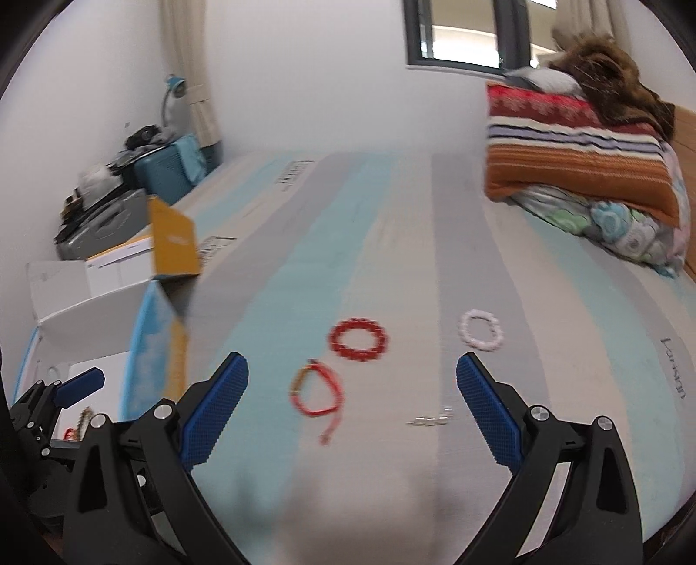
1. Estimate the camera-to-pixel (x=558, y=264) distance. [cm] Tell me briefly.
Somewhere near 47.2 cm.
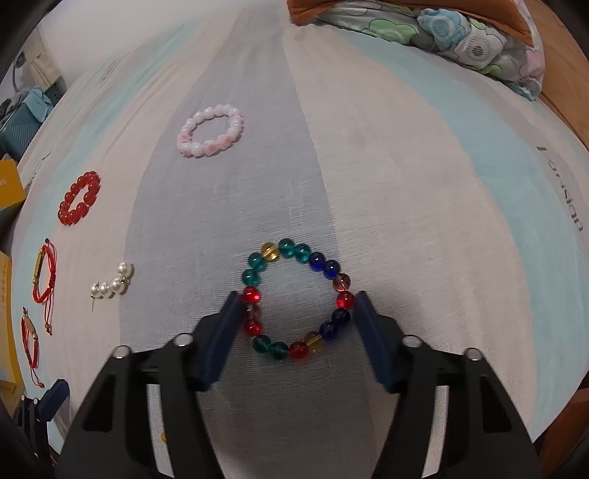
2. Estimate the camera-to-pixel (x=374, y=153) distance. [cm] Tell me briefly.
Somewhere near 15.8 cm.
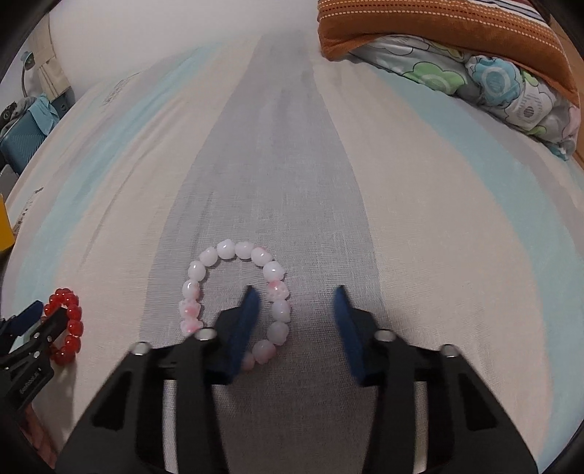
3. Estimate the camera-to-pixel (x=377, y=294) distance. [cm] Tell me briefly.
Somewhere near 11.5 cm.
